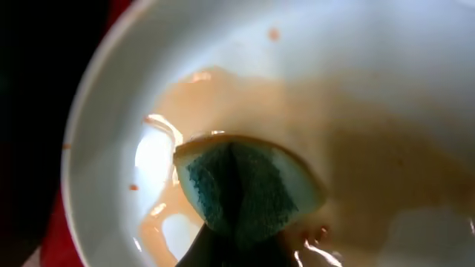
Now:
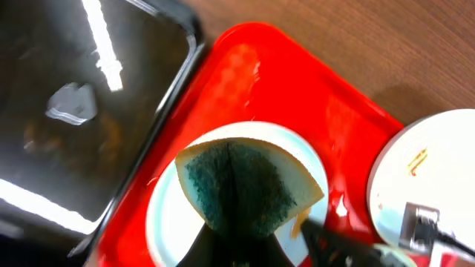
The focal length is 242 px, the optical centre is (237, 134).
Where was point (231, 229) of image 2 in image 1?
on the gripper
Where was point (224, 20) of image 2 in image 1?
out of view
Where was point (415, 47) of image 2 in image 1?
out of view
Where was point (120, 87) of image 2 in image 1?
out of view
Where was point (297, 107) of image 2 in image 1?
out of view
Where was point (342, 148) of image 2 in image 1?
out of view
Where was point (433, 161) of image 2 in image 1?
out of view
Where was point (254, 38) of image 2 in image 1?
out of view
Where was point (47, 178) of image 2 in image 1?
out of view
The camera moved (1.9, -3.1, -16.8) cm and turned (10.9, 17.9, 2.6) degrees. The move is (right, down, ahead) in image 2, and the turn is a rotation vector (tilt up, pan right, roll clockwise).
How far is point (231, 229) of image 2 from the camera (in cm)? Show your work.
In image 1: it moves with the camera, so can't triangulate
Depth by eye: about 6.5 cm
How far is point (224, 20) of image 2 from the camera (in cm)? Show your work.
In image 1: out of view, so can't triangulate
Depth by eye: about 24.3 cm
